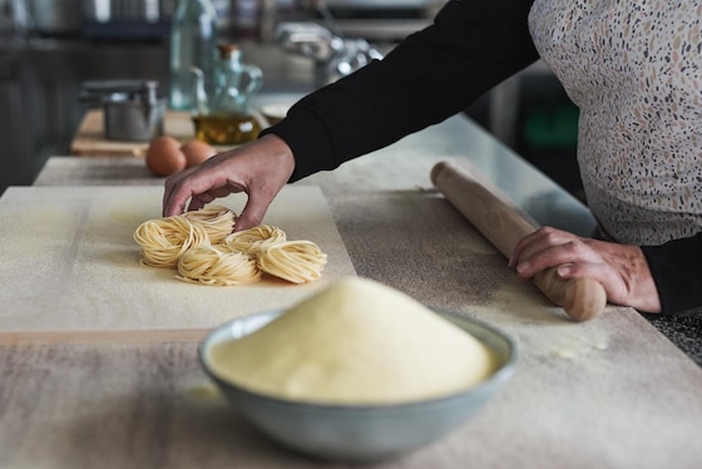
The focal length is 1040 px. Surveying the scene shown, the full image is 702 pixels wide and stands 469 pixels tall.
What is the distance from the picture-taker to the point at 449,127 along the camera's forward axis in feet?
8.60

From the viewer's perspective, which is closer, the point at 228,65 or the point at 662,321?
the point at 662,321

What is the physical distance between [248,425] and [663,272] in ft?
1.83

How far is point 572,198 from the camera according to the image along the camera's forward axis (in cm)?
190

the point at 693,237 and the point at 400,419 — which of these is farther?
the point at 693,237

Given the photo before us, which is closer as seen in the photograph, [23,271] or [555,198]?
[23,271]

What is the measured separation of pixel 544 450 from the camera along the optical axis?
84 cm

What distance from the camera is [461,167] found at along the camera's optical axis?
6.33ft

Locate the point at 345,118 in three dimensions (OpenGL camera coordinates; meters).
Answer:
(-0.01, 0.17, -1.56)

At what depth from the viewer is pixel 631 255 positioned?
47.1 inches

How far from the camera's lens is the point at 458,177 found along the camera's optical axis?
168 cm

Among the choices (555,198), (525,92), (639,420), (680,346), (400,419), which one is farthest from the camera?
(525,92)

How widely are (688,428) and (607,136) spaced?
63cm

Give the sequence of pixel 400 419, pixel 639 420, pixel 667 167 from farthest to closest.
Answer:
pixel 667 167
pixel 639 420
pixel 400 419

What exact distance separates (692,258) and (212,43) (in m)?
1.66

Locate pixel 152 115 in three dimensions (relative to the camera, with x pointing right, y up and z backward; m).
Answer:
(-0.41, 0.25, -2.15)

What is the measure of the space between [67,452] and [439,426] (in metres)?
0.30

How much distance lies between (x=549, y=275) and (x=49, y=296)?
0.57 metres

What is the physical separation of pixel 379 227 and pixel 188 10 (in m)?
1.23

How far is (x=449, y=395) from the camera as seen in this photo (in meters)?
0.74

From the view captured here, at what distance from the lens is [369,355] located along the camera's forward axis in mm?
764

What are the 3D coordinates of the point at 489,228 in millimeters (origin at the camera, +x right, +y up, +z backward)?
(194, 8, -1453)

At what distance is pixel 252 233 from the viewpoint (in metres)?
1.33
